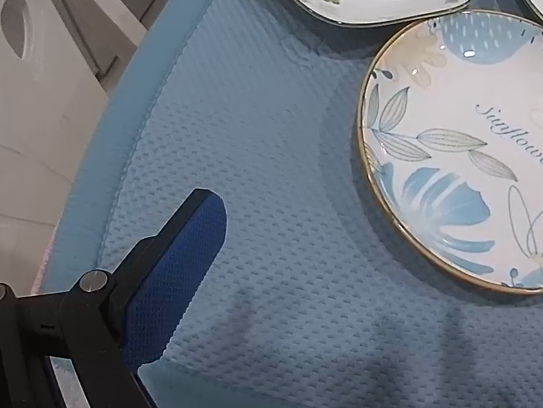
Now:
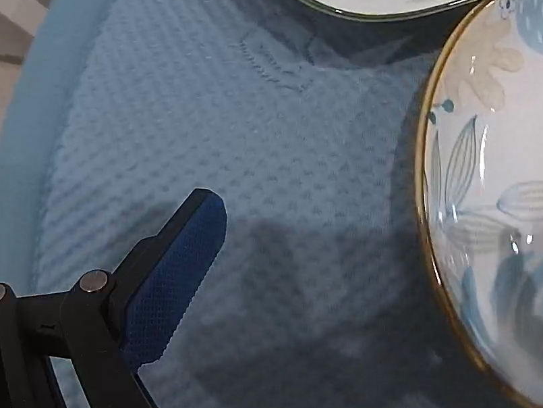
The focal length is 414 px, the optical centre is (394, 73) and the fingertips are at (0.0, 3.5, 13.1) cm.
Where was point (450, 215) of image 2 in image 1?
[382, 134]
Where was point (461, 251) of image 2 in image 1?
[386, 154]
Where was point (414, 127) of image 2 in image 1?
[362, 81]
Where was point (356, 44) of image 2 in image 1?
[345, 47]
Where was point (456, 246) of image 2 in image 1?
[383, 150]
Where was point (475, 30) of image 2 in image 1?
[409, 38]
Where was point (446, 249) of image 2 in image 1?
[374, 146]
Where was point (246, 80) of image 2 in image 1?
[280, 62]
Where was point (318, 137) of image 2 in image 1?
[317, 94]
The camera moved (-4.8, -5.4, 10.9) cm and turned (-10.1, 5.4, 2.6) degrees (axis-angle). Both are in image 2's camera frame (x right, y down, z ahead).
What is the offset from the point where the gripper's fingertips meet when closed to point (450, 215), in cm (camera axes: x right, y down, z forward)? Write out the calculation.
Match in image 1: (382, 134)
Lens distortion: small
With the camera's turn undone = (382, 134) rotated by (10.1, -5.4, -2.6) degrees = (344, 62)
Parallax in y = 62 - 215 = -153 px
Pixels from centre = 62 - 73 = -11 px
Depth = (focal length * move down - pixels from centre * move ahead) / parallax = (414 * (-5.4) - (-11) * 10.9) / (-153) = (-2235.6 - (-119.9)) / (-153) = -2115.7 / (-153) = 13.8 cm
Right of the camera ≈ 2.0 cm
Down from the camera ≈ 5.0 cm
From the fingertips = (right, down, depth) - fingertips = (2.0, 5.0, 13.8) - (0.0, 3.5, 13.1) = (2.0, 1.5, 0.7) cm
Between the fingers? maybe
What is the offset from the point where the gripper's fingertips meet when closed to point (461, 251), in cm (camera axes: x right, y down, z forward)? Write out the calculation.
Match in image 1: (386, 154)
Lens distortion: large, but it has little effect on this depth
With the camera's turn undone = (386, 154) rotated by (10.1, -5.4, -2.6) degrees = (349, 81)
Parallax in y = 81 - 251 = -170 px
Pixels from centre = 81 - 73 = 8 px
Depth = (focal length * move down - pixels from centre * move ahead) / parallax = (414 * (-5.4) - 8 * 10.9) / (-170) = (-2235.6 - 87.2) / (-170) = -2322.8 / (-170) = 13.7 cm
Right of the camera ≈ 2.4 cm
Down from the camera ≈ 6.4 cm
From the fingertips = (right, down, depth) - fingertips = (2.4, 6.4, 13.7) - (0.0, 3.5, 13.1) = (2.4, 2.9, 0.6) cm
Between the fingers? no
